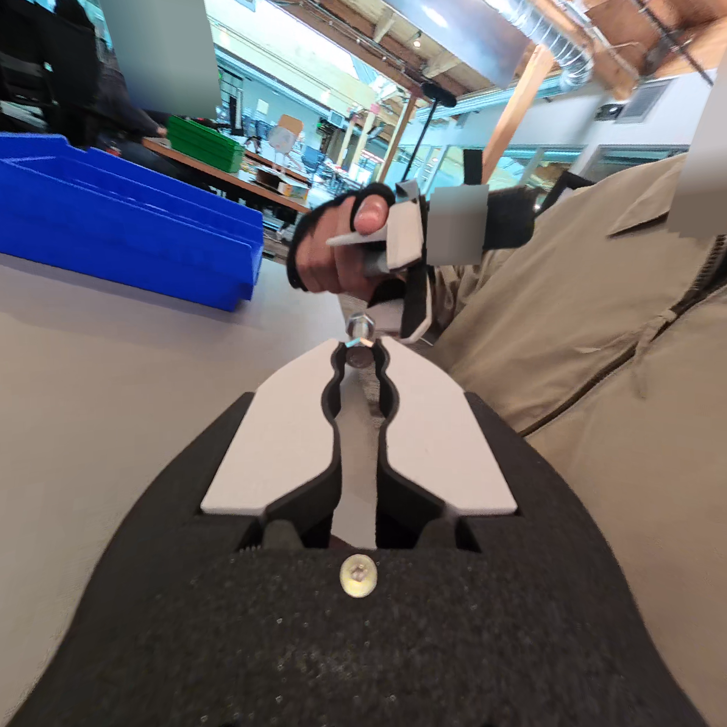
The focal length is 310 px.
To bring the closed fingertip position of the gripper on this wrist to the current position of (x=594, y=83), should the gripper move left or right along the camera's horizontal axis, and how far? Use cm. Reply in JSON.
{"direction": "right", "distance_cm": 275.3}

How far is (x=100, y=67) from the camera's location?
1560 millimetres

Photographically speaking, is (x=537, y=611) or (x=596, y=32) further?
(x=596, y=32)

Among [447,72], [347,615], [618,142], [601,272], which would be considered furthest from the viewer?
[447,72]

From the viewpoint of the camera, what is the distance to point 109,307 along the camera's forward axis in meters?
0.337

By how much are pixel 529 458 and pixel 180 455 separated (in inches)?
3.31

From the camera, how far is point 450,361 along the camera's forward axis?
16.63 inches

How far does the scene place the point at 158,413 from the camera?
25.4 cm

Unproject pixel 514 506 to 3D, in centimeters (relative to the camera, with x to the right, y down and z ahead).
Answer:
(3.1, 3.0, 6.3)

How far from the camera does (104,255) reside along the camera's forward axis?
35.4 centimetres

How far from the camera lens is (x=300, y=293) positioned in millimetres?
590

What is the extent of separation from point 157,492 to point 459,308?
17.59 inches

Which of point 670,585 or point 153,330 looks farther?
point 153,330

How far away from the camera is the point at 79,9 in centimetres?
167.2

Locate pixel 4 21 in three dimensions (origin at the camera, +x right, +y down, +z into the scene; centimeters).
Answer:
(-244.8, -232.9, 207.9)

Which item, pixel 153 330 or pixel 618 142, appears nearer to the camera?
pixel 153 330

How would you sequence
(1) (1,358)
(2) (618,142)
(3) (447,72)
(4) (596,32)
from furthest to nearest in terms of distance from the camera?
1. (3) (447,72)
2. (2) (618,142)
3. (4) (596,32)
4. (1) (1,358)

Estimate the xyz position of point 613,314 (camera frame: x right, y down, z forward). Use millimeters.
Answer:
(226, -44, 275)

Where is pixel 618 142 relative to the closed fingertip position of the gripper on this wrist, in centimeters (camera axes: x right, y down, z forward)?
(281.7, -243.8, 323.0)

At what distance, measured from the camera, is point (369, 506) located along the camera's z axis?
263 mm

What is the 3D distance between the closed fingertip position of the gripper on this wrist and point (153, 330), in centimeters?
29.9

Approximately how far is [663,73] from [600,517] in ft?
16.904

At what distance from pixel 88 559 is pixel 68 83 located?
7.931 ft

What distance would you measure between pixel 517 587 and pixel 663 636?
0.238 metres

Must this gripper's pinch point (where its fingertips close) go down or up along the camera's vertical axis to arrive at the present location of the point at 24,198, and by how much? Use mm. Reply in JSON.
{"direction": "up", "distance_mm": 156}

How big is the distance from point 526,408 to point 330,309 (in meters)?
0.387

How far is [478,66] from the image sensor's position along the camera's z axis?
3.392 meters
